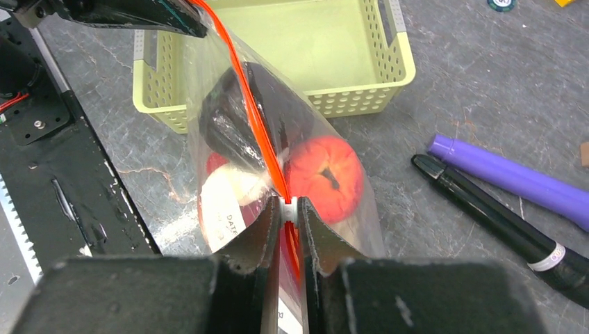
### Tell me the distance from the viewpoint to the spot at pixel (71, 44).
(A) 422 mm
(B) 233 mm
(A) 422 mm

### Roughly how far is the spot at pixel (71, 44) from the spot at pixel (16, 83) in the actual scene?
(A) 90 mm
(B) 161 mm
(A) 90 mm

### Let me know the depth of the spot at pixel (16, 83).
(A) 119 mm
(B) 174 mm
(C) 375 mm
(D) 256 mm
(C) 375 mm

